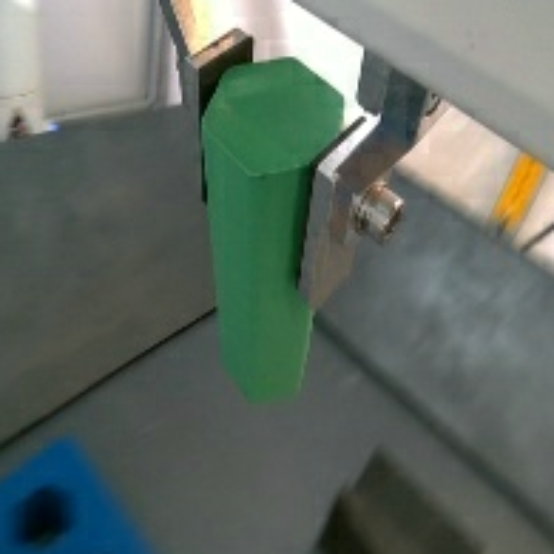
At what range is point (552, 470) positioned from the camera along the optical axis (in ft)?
1.710

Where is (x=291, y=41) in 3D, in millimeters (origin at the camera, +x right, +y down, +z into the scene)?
(24, -314, 817)

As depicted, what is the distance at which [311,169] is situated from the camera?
0.379 ft

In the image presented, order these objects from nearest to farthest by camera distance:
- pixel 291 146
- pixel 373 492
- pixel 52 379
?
pixel 291 146 < pixel 52 379 < pixel 373 492

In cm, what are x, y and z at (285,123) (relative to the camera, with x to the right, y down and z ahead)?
(0.2, -3.0, 12.0)

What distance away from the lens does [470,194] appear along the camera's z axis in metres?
0.691

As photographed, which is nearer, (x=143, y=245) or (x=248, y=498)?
(x=248, y=498)

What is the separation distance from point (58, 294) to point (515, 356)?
53.4 cm

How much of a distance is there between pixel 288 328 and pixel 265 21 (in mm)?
776

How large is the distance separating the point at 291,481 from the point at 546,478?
0.980ft

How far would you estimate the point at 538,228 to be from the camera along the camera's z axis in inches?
26.50

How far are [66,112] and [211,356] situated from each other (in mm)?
597

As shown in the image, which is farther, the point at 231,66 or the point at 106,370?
the point at 106,370

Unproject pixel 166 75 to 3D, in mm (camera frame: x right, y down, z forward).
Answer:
(-256, -348, 1028)

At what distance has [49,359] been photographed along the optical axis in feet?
1.411

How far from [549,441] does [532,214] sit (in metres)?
0.259

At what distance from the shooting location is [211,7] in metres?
0.128

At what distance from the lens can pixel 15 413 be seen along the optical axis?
40.0 cm

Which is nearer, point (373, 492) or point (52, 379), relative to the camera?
point (52, 379)

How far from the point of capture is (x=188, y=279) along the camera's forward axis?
22.35 inches

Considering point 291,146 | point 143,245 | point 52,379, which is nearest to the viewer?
point 291,146

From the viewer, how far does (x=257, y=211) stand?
11.8cm

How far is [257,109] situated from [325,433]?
43.4cm
